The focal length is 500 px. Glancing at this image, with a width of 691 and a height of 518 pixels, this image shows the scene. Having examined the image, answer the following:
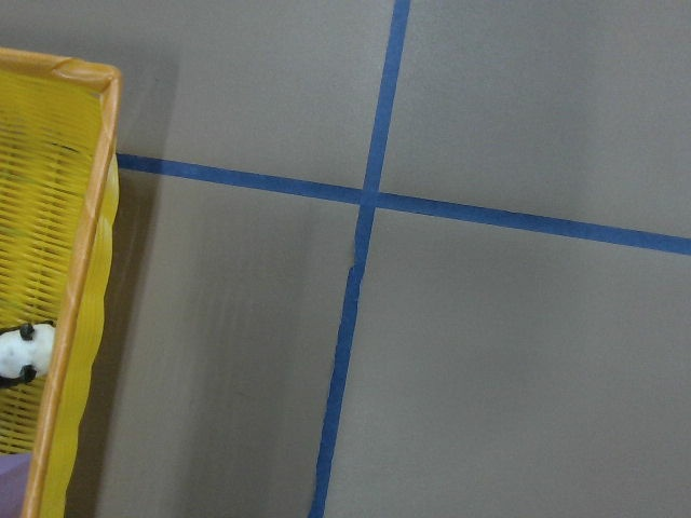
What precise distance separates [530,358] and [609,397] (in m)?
0.053

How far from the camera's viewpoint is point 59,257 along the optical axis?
1.084 ft

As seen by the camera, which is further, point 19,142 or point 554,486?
point 19,142

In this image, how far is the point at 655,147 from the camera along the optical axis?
0.309m

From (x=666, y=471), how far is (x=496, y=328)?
0.437ft

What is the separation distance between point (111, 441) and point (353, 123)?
26.5cm

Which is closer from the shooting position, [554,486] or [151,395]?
[554,486]

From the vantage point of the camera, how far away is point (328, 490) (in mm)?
320

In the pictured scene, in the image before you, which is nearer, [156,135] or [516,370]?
[516,370]

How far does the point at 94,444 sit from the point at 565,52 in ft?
1.307

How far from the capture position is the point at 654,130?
0.309 meters

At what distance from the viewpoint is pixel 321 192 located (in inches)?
12.83

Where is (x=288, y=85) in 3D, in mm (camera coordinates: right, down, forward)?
(-38, -113, 329)

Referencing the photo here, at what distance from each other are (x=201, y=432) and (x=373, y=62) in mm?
267

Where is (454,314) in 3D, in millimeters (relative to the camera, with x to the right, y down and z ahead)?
(68, 36, 317)

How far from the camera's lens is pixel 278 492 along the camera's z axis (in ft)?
1.059

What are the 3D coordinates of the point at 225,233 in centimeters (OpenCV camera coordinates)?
(-8.0, -1.6, 33.0)

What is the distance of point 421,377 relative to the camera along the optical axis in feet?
1.042

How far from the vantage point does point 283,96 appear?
330 mm

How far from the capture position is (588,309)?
31.0cm
